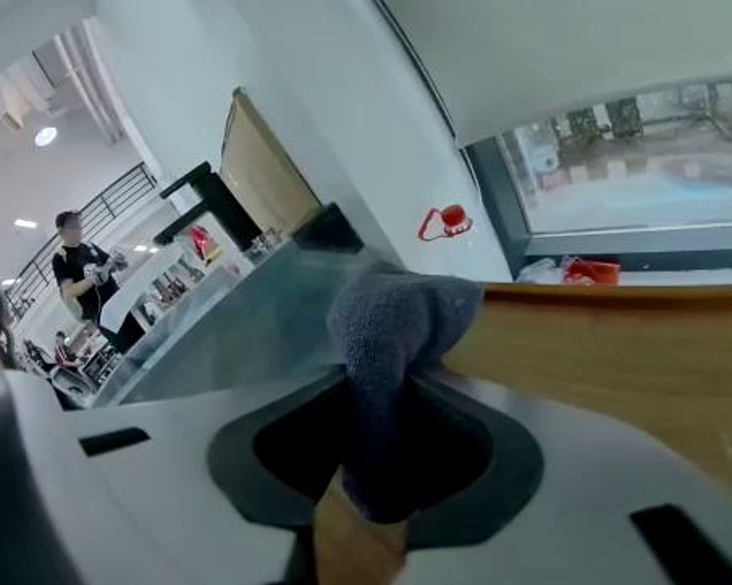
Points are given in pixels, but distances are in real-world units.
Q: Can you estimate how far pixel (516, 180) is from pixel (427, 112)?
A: ~29.2 cm
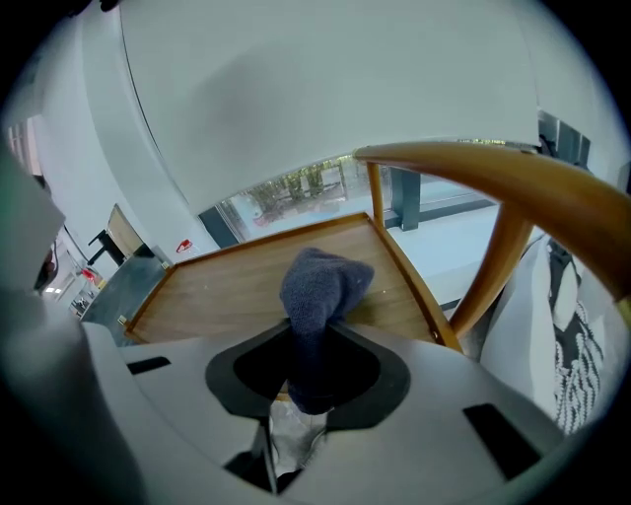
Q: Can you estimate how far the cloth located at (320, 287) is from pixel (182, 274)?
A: ~49.3 cm
